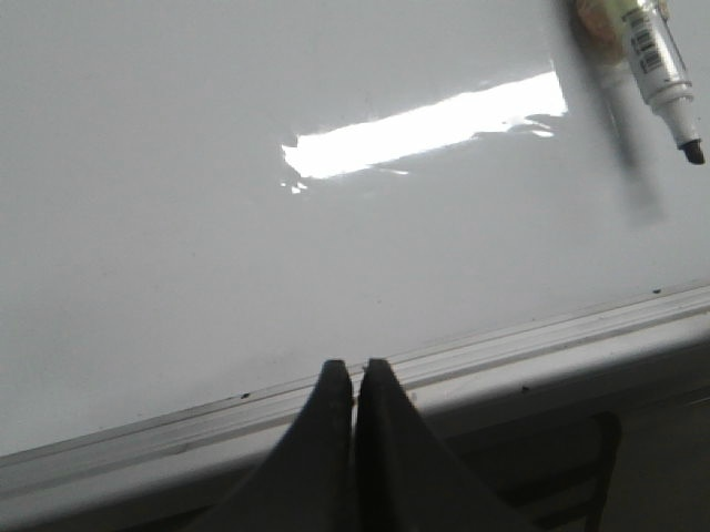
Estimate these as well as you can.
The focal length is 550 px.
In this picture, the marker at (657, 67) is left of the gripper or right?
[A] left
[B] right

[B] right

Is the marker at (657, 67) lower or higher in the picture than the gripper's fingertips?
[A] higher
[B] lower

[A] higher

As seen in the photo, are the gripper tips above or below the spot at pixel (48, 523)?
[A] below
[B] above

[B] above

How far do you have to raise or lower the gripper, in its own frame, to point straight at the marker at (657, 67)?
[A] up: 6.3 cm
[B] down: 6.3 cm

[A] up: 6.3 cm

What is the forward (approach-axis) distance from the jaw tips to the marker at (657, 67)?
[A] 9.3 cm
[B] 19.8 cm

[A] 9.3 cm

